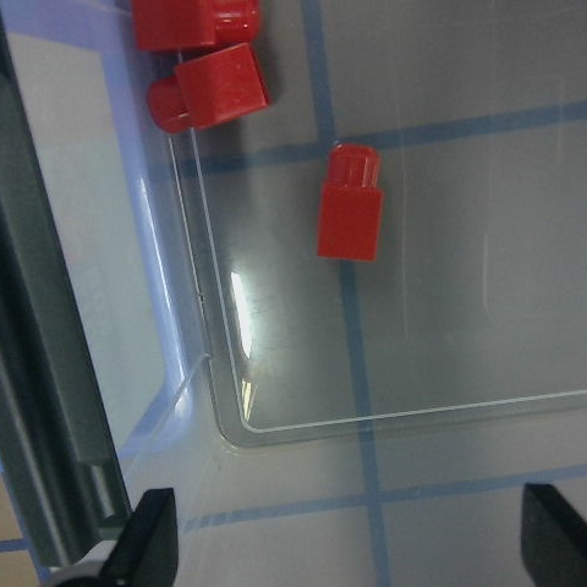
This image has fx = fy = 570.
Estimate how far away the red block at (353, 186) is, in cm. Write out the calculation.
Physical size ≈ 5.8 cm
Opposite edges: (345, 258), (359, 146)
Size in pixels = √((359 − 345)² + (258 − 146)²) = 113 px
Distance = focal length × physical size ÷ size in pixels = 570 × 5.8 ÷ 113 = 29.3 cm
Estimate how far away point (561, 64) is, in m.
0.305
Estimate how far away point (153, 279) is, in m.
0.286
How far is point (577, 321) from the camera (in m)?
0.351
